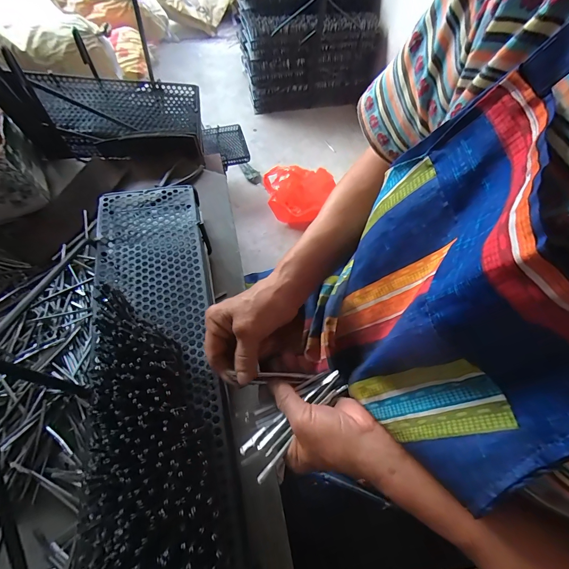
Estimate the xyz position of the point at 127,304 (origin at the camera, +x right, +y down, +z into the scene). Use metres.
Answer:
(-0.202, 0.025, 0.394)

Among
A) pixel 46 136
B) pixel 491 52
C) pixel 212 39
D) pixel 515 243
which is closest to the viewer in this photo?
pixel 515 243

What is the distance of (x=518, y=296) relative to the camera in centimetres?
14.5

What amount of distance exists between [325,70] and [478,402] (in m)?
1.822

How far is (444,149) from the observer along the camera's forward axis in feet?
0.697

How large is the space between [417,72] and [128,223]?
412 millimetres

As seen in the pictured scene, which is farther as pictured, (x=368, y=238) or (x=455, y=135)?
(x=368, y=238)

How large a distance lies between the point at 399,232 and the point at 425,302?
0.271ft

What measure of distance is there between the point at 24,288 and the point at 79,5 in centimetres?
243.0

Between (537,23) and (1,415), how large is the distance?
620 mm

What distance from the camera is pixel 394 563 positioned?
36.4 centimetres

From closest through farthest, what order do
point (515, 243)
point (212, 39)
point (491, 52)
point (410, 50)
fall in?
1. point (515, 243)
2. point (491, 52)
3. point (410, 50)
4. point (212, 39)

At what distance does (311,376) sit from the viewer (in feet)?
1.054

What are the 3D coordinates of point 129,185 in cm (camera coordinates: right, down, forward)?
(-31.5, -20.2, 62.6)

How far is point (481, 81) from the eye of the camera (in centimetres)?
19.0

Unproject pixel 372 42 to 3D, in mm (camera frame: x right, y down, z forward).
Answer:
(429, -1175, 1506)

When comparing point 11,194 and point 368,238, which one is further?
point 11,194

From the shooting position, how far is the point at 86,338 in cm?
44.9

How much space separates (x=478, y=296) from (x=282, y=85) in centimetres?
177.1

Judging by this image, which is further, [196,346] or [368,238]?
[196,346]

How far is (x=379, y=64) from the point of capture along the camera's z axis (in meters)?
1.592

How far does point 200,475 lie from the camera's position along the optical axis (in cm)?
27.3

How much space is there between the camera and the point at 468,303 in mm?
163
